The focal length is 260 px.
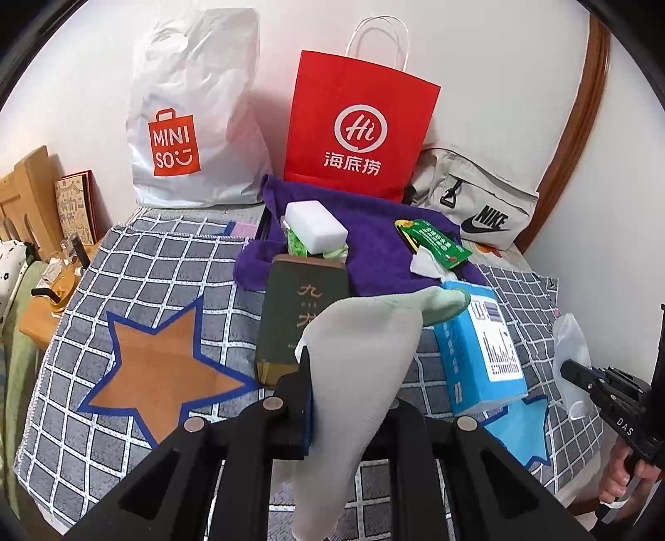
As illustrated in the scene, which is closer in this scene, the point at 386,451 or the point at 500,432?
the point at 386,451

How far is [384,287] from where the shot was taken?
11.78 inches

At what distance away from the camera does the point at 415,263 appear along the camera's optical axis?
0.346 m

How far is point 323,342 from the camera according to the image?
9.8 cm

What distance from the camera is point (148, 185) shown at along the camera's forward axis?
1.054ft

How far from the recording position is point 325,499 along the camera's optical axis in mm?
72

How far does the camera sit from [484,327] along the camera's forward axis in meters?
0.253

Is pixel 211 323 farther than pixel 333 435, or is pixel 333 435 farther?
pixel 211 323

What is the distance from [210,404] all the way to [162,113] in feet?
1.175

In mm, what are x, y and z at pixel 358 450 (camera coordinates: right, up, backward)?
(10, -54, -72)

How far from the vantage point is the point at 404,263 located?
0.369m

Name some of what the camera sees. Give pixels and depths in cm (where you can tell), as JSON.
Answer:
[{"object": "white Miniso bag", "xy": [191, 125], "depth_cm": 24.6}, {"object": "green cuff", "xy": [365, 358]}, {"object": "wooden stand", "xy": [37, 316]}, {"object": "red paper bag", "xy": [358, 125], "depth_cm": 34.4}, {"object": "purple towel", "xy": [373, 246], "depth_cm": 39.3}, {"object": "dark green tin box", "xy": [299, 320], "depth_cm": 20.9}]

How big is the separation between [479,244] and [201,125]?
1.899ft

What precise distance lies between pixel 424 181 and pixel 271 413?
497mm

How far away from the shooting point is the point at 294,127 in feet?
1.141

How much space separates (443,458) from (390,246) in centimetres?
35.7

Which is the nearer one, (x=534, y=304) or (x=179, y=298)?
(x=179, y=298)

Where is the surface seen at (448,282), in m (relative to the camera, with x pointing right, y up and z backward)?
(0.149, 0.009, -0.292)
